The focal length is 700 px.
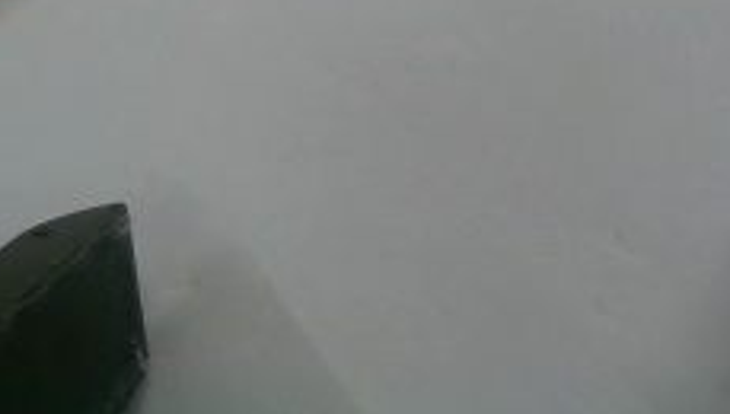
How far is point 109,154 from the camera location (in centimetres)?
11.3

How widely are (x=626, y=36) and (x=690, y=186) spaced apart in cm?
3.0

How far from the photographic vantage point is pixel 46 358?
67mm

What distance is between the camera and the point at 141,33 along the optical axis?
0.123m

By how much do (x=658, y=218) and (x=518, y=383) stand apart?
0.034m

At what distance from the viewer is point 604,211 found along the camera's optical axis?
103 mm

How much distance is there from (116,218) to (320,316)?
0.032 metres

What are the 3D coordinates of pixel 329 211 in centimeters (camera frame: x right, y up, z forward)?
(-0.5, -0.1, 10.6)

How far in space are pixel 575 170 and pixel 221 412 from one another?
0.205ft

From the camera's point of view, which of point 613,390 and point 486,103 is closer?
point 613,390

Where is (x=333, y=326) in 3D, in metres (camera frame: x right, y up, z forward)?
(-0.004, -0.017, 0.098)

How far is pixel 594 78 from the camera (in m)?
0.113

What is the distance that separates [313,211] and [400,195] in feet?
0.044

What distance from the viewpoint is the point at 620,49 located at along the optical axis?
0.115m

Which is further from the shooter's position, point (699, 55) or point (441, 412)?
point (699, 55)

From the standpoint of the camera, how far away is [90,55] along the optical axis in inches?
4.79

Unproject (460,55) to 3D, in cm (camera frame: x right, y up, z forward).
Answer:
(1.7, 2.6, 11.7)

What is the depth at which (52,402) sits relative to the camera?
69 mm

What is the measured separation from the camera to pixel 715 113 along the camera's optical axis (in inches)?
4.29

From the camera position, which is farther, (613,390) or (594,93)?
(594,93)
